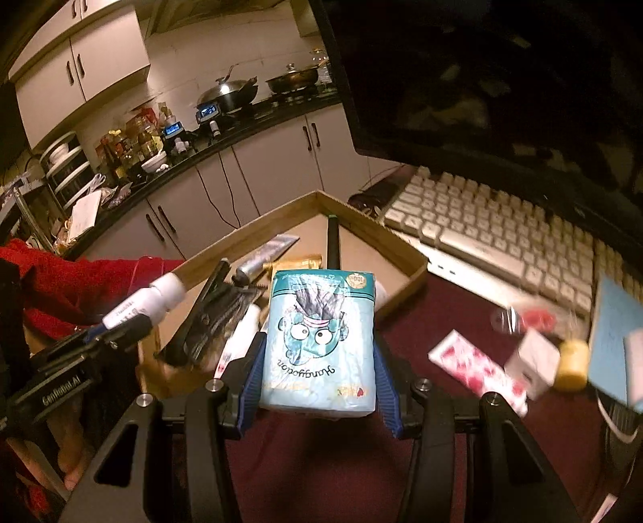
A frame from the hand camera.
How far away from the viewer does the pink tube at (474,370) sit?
~16.1 cm
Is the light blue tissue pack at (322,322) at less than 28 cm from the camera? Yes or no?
yes
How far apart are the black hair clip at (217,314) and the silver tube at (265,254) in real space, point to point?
~9.9 cm
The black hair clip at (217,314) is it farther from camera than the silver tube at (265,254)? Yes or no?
no
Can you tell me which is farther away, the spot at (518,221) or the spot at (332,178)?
the spot at (332,178)
